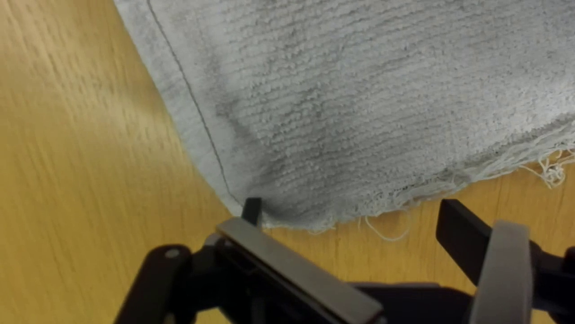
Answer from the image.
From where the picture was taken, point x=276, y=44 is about 6.0 inches away.
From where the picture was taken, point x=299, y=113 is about 6.5 inches away.
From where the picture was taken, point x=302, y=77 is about 6.3 inches away.
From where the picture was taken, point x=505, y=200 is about 7.4 inches away.
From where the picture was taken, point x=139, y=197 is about 6.9 inches away.
